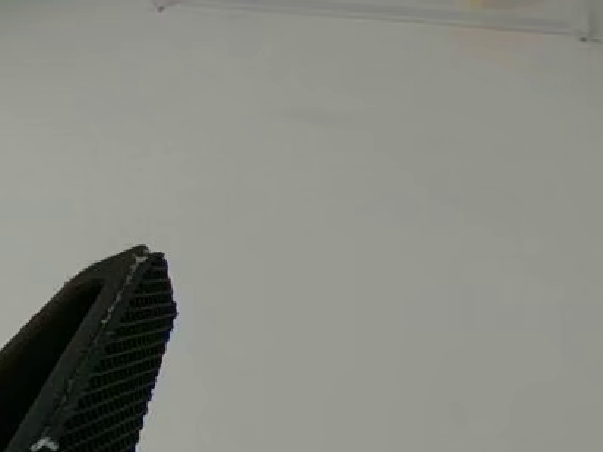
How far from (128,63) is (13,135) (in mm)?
78

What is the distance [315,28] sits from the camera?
0.52m

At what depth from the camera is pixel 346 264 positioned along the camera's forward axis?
0.35 m

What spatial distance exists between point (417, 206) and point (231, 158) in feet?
0.28

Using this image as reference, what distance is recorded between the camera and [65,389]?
103 millimetres

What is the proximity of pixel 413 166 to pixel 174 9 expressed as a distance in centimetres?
20.0

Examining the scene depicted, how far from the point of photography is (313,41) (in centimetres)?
50.5

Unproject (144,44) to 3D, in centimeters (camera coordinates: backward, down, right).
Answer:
(-50.7, -9.0, -7.6)

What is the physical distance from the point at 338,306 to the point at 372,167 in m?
0.09

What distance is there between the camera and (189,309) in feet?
1.09

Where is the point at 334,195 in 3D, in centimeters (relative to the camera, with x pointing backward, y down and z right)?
(-38.7, -1.2, 1.5)

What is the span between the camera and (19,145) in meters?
0.43

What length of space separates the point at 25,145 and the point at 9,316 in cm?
11.4

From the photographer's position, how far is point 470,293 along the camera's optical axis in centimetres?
33.2

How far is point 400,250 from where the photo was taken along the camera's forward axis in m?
0.35

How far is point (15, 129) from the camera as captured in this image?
0.44m

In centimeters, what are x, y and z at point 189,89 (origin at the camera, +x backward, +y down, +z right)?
(-46.3, -6.2, -4.9)
